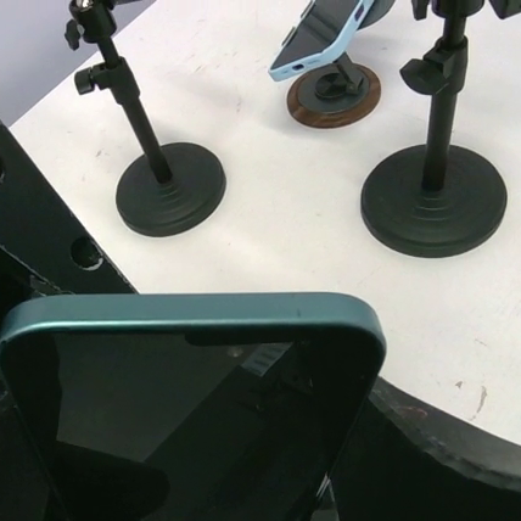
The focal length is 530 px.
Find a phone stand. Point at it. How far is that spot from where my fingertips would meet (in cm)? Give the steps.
Where the fingertips would meet: at (197, 360), depth ≈ 14.9 cm
Phone stand: at (335, 94), depth ≈ 52.5 cm
Forward = object depth − fingertip depth = 52.5 − 14.9 = 37.6 cm
Right of the fingertips ≈ 13.5 cm
Down from the fingertips ≈ -22.1 cm
Distance = √(forward² + right² + down²) = √(37.6² + 13.5² + (-22.1)²) = 45.7 cm
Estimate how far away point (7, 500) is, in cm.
9.0
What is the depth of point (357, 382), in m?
0.105
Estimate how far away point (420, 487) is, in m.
0.076
